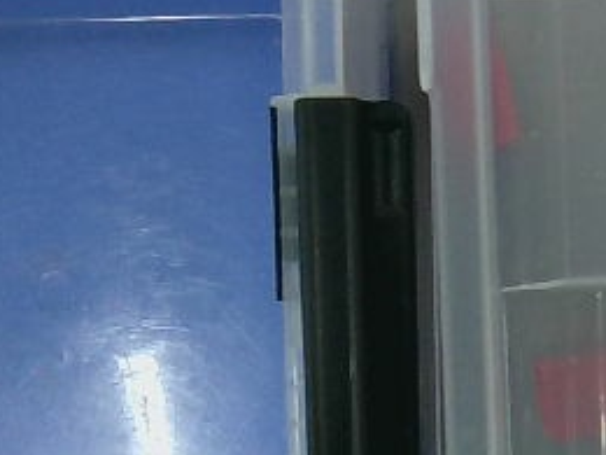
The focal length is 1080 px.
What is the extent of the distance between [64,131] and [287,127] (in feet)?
0.644

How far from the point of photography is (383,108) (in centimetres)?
29.7

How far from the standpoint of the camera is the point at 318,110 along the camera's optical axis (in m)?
0.289

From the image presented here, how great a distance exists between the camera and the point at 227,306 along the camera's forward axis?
0.465 meters

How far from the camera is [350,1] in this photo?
30.1cm

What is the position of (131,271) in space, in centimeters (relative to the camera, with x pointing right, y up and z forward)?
(-7.2, -1.9, 46.8)

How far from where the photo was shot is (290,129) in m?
0.299

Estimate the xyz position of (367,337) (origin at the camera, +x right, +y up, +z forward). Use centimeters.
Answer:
(1.7, -3.0, 29.2)

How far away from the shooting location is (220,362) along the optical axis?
46.5cm

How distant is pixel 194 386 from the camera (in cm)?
46.6

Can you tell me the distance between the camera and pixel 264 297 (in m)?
0.464

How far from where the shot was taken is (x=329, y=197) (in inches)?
11.42

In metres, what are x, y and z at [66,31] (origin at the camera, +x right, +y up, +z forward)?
(-0.097, 0.080, 0.471)
